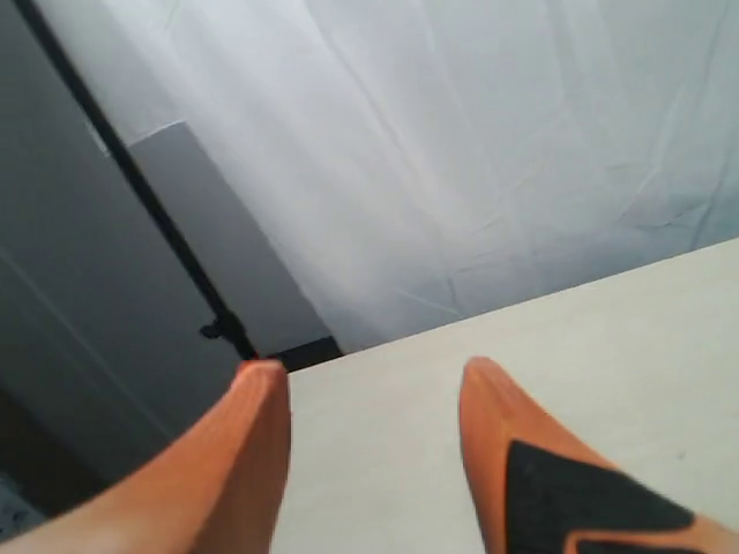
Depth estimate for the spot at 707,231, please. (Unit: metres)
0.671
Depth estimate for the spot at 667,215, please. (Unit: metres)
0.666
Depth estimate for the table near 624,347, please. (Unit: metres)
0.552
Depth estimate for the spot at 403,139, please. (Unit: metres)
0.651
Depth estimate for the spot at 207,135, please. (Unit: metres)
0.683
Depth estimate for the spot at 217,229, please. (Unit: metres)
0.778
